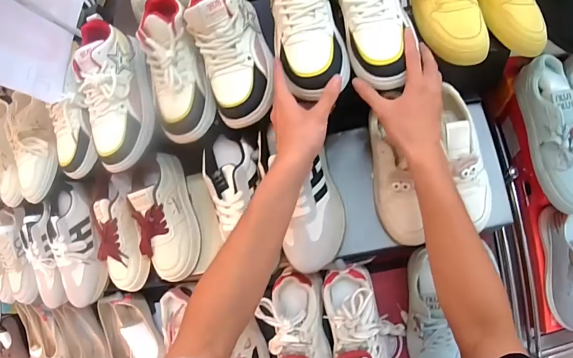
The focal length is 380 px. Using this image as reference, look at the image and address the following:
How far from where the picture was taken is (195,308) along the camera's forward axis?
15.36 inches

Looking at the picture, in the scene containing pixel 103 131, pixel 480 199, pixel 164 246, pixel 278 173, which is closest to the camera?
pixel 278 173

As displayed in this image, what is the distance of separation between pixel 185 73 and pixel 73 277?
1.431 feet

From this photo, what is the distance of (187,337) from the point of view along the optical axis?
0.373m

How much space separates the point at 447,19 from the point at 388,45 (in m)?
0.098

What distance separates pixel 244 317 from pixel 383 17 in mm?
412

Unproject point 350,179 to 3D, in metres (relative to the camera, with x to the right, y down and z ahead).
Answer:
(0.102, 0.000, 0.609)

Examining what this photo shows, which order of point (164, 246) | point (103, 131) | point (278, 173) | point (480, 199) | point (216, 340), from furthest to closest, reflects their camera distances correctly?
point (164, 246) > point (103, 131) > point (480, 199) > point (278, 173) > point (216, 340)

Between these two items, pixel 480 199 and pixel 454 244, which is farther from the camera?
pixel 480 199

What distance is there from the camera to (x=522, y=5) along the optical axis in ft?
1.376

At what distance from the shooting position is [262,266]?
425 mm

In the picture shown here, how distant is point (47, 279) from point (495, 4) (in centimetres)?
91.2

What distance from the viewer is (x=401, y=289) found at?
0.646 metres

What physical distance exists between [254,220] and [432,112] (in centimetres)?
25.0

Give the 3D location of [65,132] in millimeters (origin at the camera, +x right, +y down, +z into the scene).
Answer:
(-376, -90, 571)

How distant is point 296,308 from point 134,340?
1.171ft

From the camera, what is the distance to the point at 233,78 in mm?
518

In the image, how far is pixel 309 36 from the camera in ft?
1.584

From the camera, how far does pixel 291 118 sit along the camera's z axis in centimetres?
46.1

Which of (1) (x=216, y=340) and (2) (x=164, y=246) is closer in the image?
(1) (x=216, y=340)

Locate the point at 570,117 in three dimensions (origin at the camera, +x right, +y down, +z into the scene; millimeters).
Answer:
(418, -106, 447)

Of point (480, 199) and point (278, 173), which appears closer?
point (278, 173)

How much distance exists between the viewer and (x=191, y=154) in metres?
0.715
